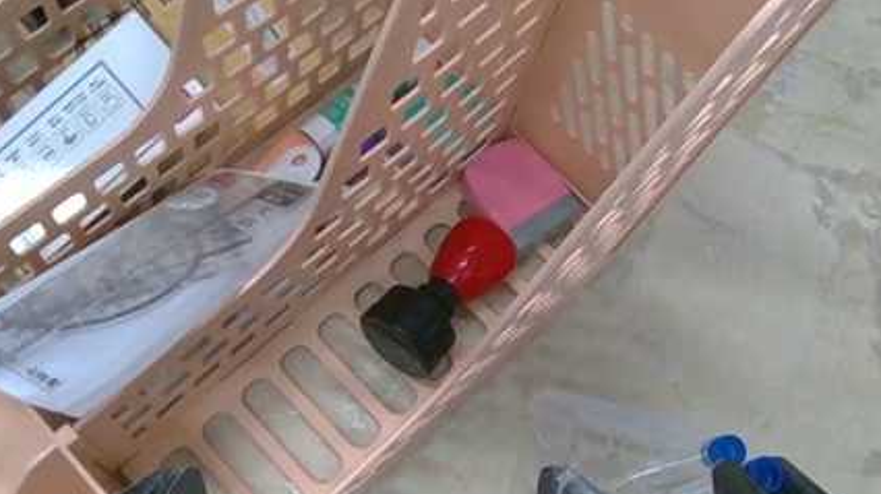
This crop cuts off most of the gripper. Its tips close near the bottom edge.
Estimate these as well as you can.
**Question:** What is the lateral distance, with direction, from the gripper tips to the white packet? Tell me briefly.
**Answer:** 0.111 m to the left.

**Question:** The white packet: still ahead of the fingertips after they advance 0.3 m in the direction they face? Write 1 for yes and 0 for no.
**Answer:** 0

